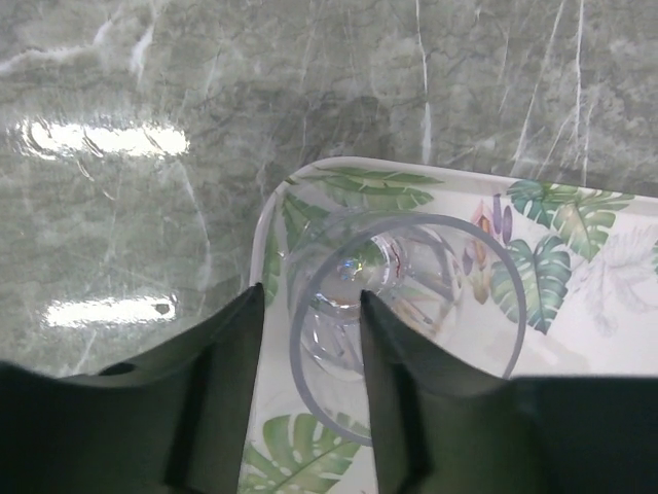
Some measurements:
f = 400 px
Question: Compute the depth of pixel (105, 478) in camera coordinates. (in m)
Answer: Close to 0.051 meters.

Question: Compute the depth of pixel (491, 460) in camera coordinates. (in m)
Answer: Close to 0.038 meters.

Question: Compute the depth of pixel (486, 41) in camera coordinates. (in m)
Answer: Close to 0.211 meters.

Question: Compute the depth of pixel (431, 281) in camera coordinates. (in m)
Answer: Close to 0.227 meters.

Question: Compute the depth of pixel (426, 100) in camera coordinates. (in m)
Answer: Close to 0.210 meters.

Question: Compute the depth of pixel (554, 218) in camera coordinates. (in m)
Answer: Close to 0.242 meters.

